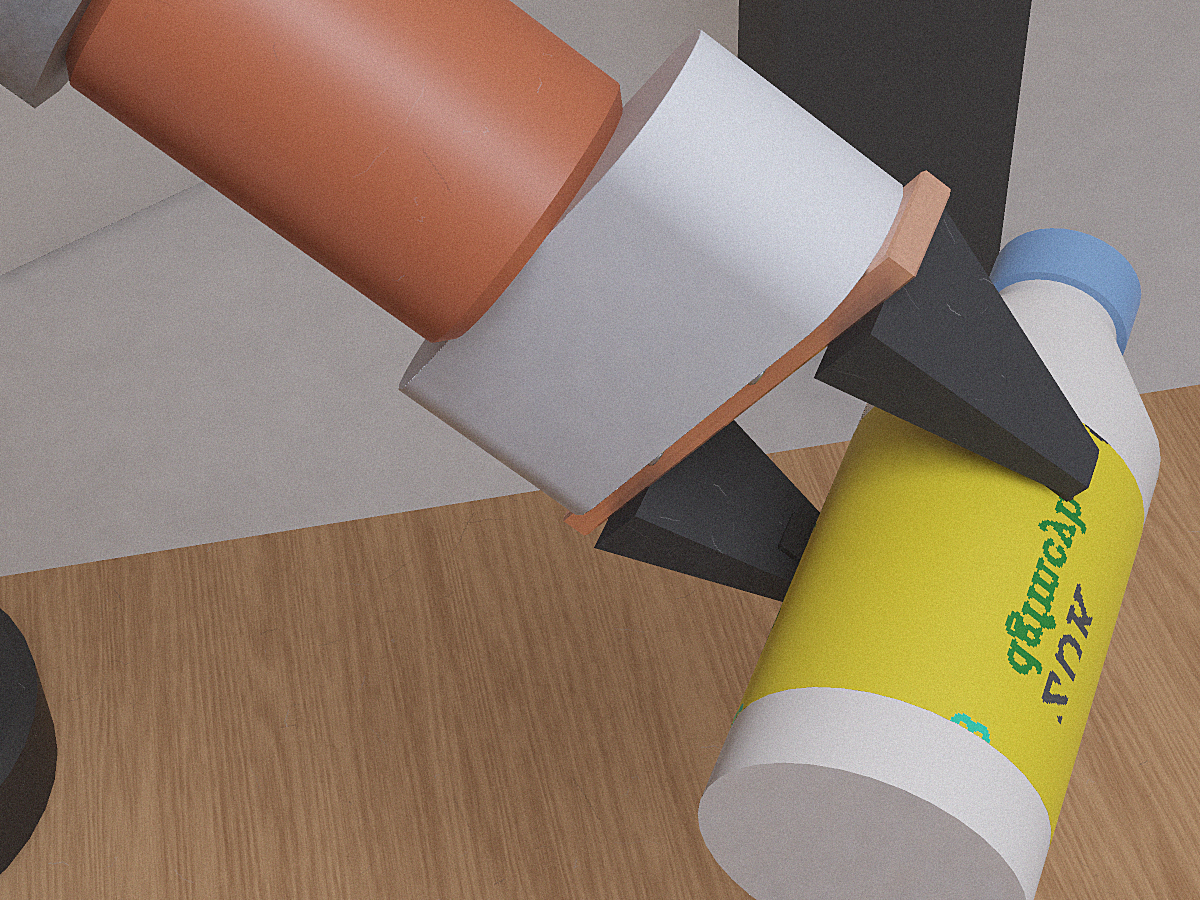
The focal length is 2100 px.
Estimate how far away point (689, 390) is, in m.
0.36
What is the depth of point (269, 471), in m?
1.72
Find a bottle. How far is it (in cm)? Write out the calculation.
Pixel: (945, 633)
Edges: (812, 533), (1114, 625)
Size in the image = √((1114 − 812)² + (625 − 533)²) = 316 px
Real size ≈ 5.4 cm
Depth = focal length × real size ÷ size in the image = 2100 × 5.4 ÷ 316 = 35.9 cm
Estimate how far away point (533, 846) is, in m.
0.57
